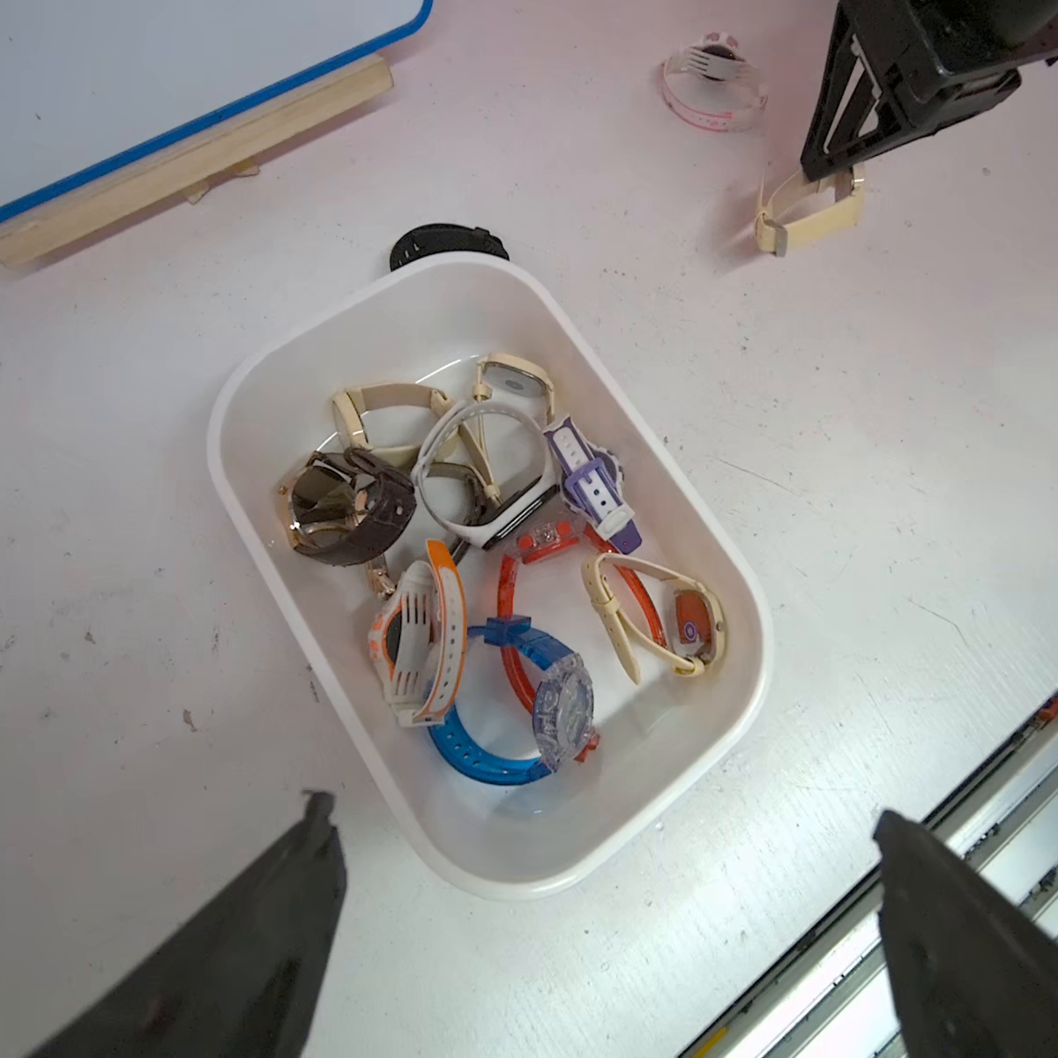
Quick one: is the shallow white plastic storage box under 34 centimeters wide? yes
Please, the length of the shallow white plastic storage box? 24.6 centimeters
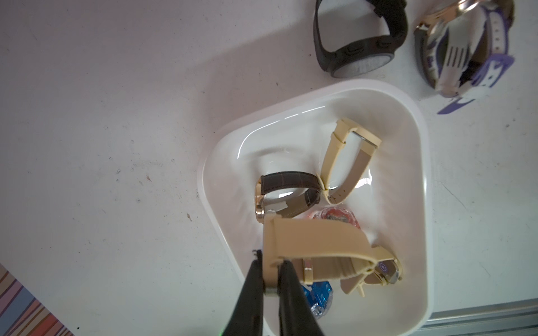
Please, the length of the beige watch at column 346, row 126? 6.8 centimeters
